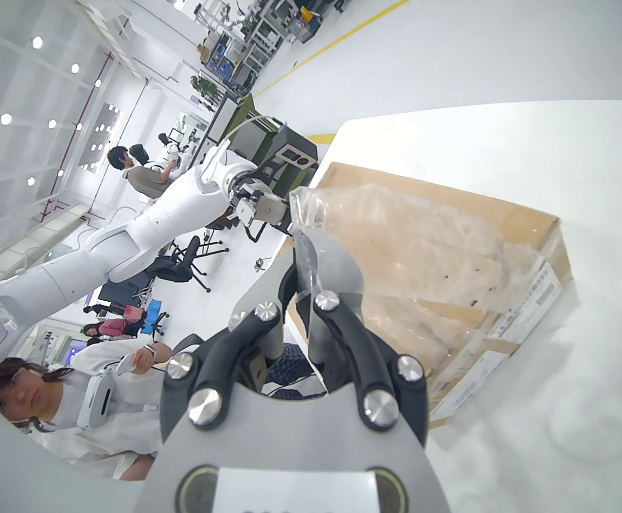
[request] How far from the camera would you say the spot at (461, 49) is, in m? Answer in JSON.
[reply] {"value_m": 1.281}
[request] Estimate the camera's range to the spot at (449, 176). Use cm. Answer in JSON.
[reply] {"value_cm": 39.2}
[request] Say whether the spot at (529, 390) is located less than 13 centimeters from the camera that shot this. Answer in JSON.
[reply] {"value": false}
